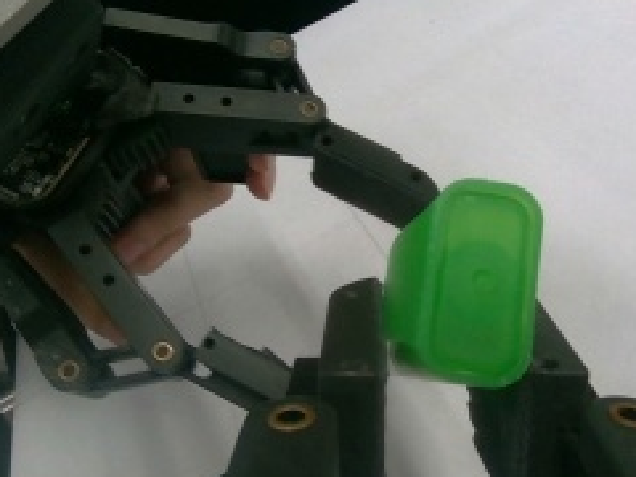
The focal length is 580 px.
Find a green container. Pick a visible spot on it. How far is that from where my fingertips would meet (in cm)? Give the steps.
Where the fingertips would meet: at (420, 327), depth: about 11.2 cm
Green container: at (465, 261), depth: about 7.6 cm
Ahead = object depth - fingertip depth = 7.6 - 11.2 = -3.6 cm
Right of the fingertips: about 0.3 cm
Down from the fingertips: about -1.1 cm
Straight-line distance = sqrt(ahead^2 + right^2 + down^2) = sqrt((-3.6)^2 + 0.3^2 + (-1.1)^2) = 3.8 cm
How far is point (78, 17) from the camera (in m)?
0.137
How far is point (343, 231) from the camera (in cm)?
29.8
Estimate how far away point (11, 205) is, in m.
0.143
